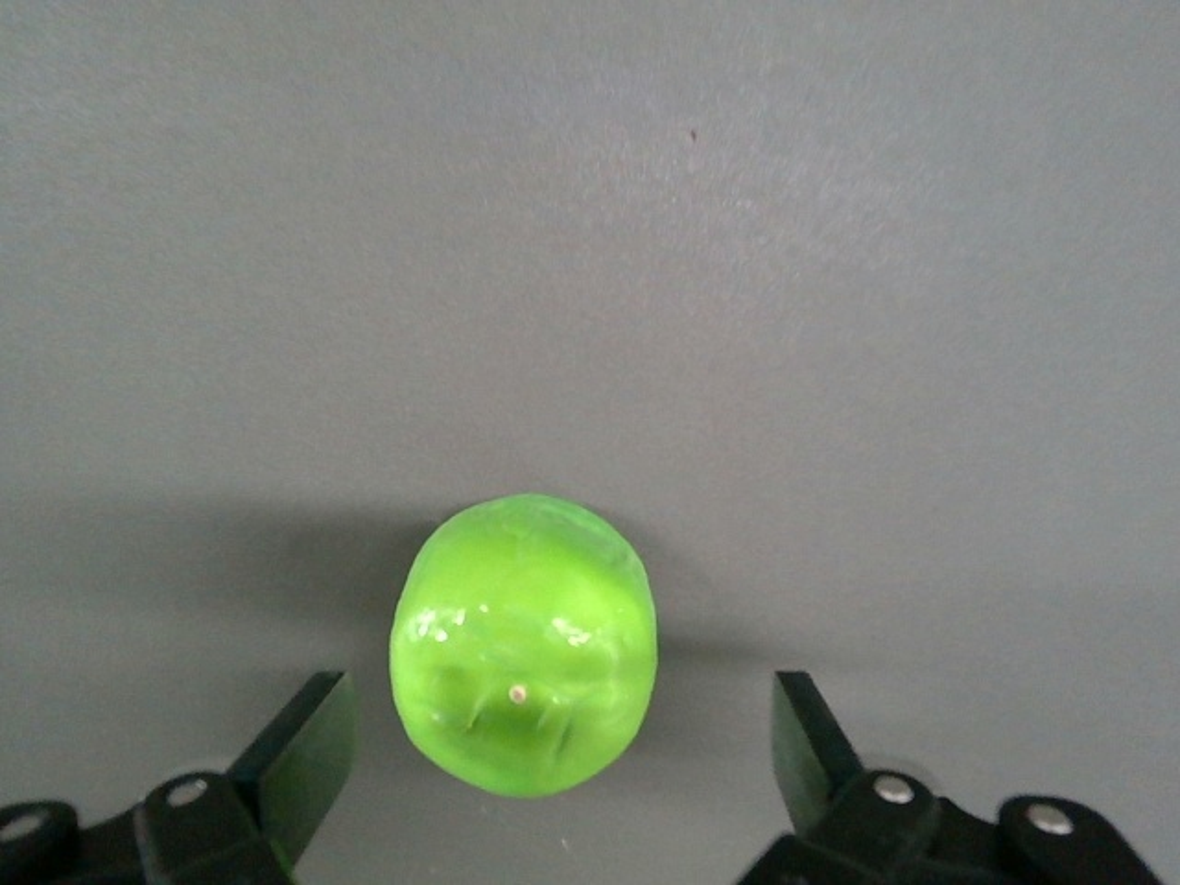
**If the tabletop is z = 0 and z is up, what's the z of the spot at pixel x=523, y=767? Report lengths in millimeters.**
76 millimetres

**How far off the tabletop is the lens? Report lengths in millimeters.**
229 millimetres

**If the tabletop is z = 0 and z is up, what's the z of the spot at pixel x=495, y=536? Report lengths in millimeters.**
48 millimetres

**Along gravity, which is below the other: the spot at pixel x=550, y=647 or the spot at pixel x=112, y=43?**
the spot at pixel x=112, y=43

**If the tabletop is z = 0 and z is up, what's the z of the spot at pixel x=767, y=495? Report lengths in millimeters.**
0 millimetres

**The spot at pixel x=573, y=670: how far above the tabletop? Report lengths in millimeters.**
76 millimetres

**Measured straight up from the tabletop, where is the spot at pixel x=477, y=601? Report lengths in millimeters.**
66 millimetres

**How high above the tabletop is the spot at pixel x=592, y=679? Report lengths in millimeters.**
75 millimetres

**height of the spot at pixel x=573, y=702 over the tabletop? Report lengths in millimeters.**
76 millimetres

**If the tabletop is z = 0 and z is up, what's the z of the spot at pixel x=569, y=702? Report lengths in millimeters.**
77 millimetres

